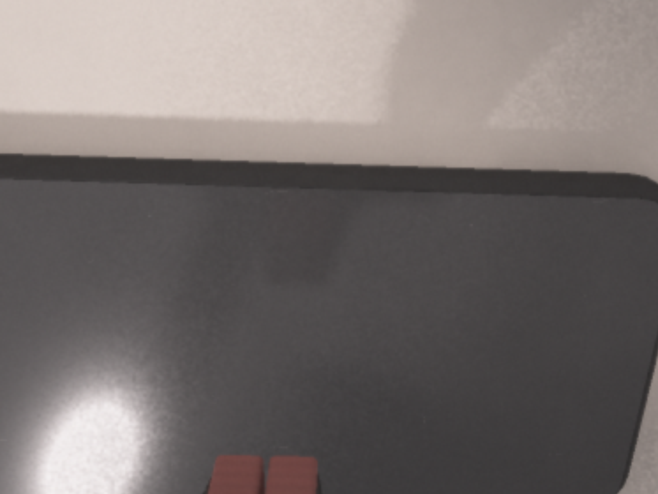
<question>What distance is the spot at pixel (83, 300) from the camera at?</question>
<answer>13.7 cm.</answer>
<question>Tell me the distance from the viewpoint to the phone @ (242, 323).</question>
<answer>13.9 cm.</answer>
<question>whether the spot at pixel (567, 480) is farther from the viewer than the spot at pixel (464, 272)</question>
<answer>Yes.</answer>
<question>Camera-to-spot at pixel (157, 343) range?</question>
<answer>14.1 cm.</answer>
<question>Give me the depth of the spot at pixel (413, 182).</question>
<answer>12.6 cm.</answer>
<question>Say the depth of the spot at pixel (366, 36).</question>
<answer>12.3 cm.</answer>
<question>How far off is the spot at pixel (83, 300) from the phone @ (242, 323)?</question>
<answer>2.8 cm.</answer>
